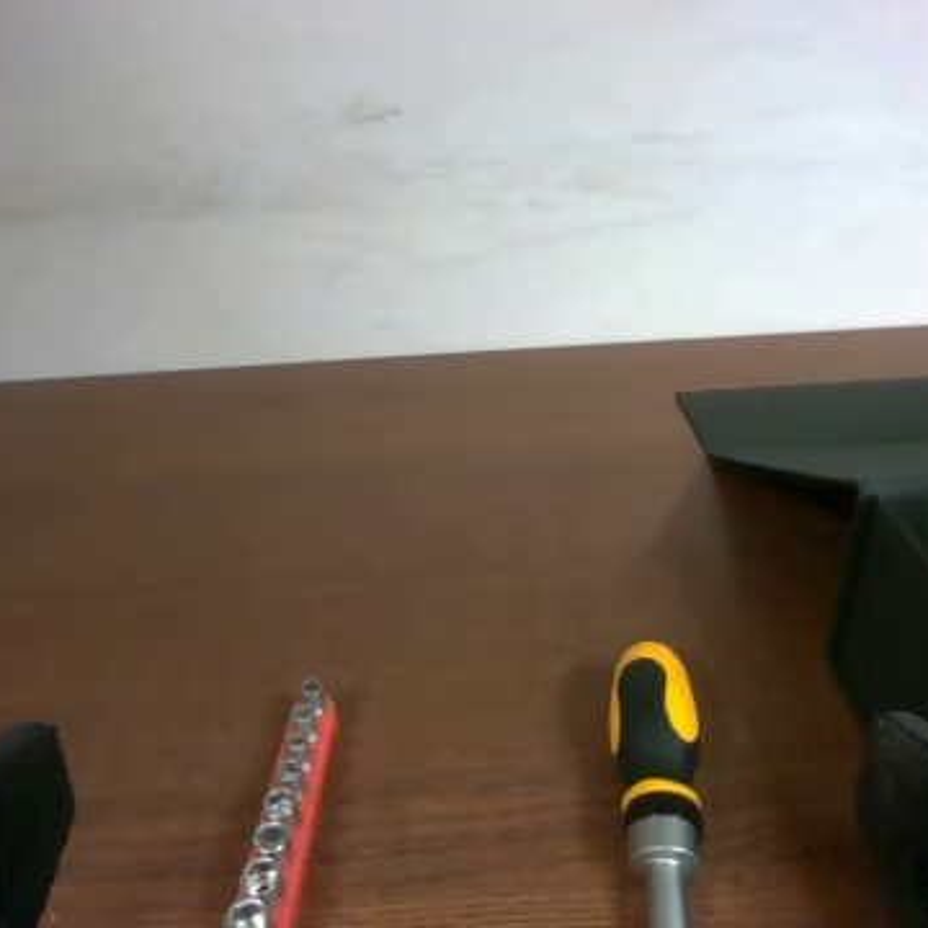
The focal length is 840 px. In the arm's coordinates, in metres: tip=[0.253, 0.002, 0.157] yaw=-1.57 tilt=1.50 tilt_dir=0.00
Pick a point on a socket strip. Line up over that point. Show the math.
Socket strip: at (279, 849)
Going straight down, the gripper lands: below the image
Gap right in the image ≈ -0.064 m
Gap up in the image ≈ 0.094 m
Image right, in the arm's axes = (cos(yaw), sin(yaw)) = (cos(-1.57), sin(-1.57)) = (0.001, -1.000)
Image up, in the arm's axes = (-sin(yaw), cos(yaw)) = (1.000, 0.001)
Move = gap right · image right + gap up · image up = -0.064 · (0.001, -1.000) + 0.094 · (1.000, 0.001) = (0.094, 0.064) m
New position = tip + move = (0.253, 0.002) + (0.094, 0.064) = (0.347, 0.066) m
Length of the move = √(0.094² + 0.064²) = 0.114 m
Lined up already (within 0.02 m)? 0.114 ≥ 0.02, so no
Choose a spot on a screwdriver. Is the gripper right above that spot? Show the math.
Screwdriver: at (653, 699)
Going straight down, the gripper lands: below the image
Gap right in the image ≈ 0.057 m
Gap up in the image ≈ 0.142 m
Image right, in the arm's axes = (cos(yaw), sin(yaw)) = (cos(-1.57), sin(-1.57)) = (0.001, -1.000)
Image up, in the arm's axes = (-sin(yaw), cos(yaw)) = (1.000, 0.001)
Move = gap right · image right + gap up · image up = 0.057 · (0.001, -1.000) + 0.142 · (1.000, 0.001) = (0.142, -0.057) m
New position = tip + move = (0.253, 0.002) + (0.142, -0.057) = (0.395, -0.055) m
Length of the move = √(0.142² + (-0.057)²) = 0.153 m
Lined up (within 0.02 m)? 0.153 ≥ 0.02, so no
